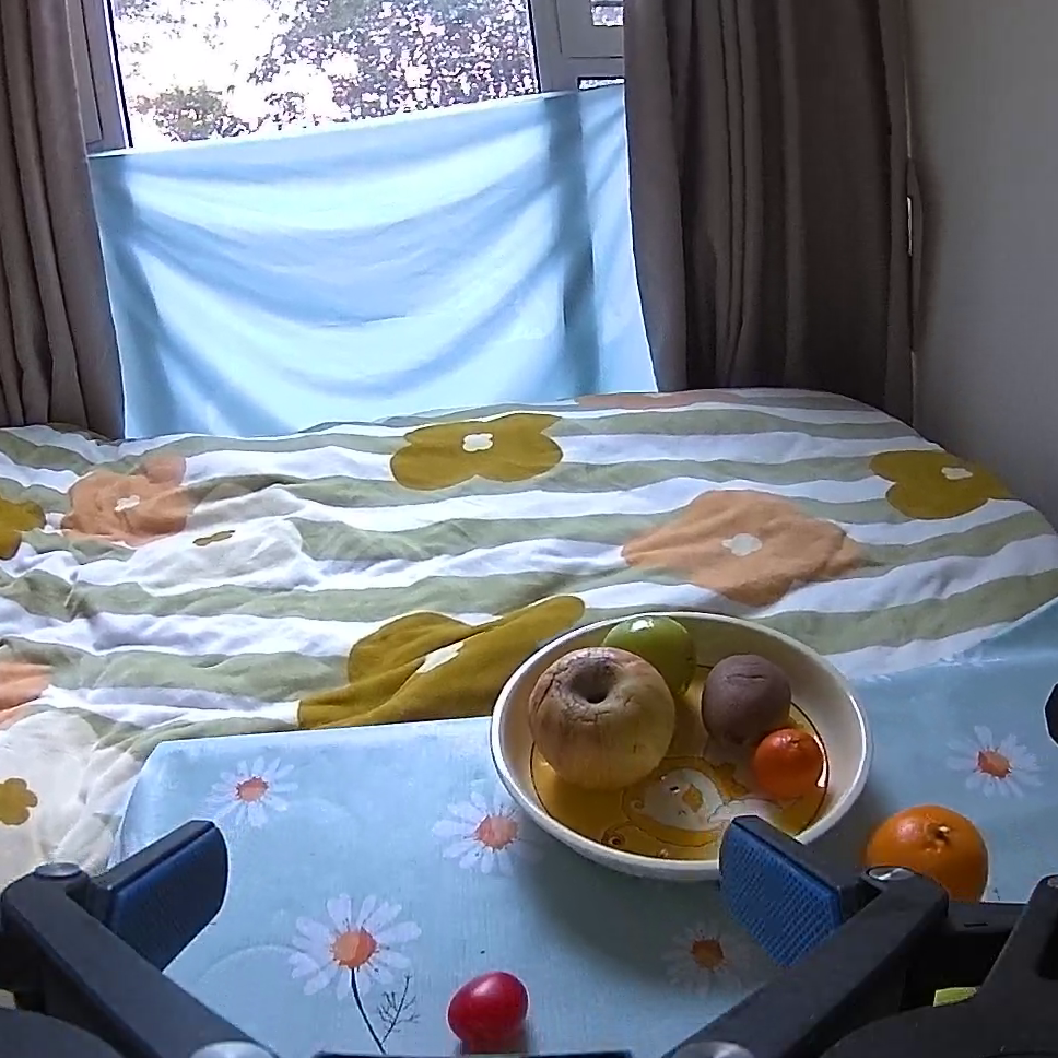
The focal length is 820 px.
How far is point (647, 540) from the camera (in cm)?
101.0
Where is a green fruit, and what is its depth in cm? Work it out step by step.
Position in the image: (658, 638)
Edge pixels: (623, 621), (694, 669)
Size in the image = √((694 - 623)² + (669 - 621)²) = 86 px
Real size ≈ 4.9 cm
Depth = focal length × real size / size in the image = 820 × 4.9 / 86 = 46.7 cm
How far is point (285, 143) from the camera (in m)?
1.375
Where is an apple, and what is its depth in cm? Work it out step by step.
Position in the image: (597, 707)
Edge pixels: (529, 717), (676, 717)
Size in the image = 676 - 529 = 147 px
Real size ≈ 7.2 cm
Depth = focal length × real size / size in the image = 820 × 7.2 / 147 = 40.2 cm
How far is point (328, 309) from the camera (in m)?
1.571
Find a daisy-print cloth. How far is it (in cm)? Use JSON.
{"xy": [397, 876], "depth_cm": 39.5}
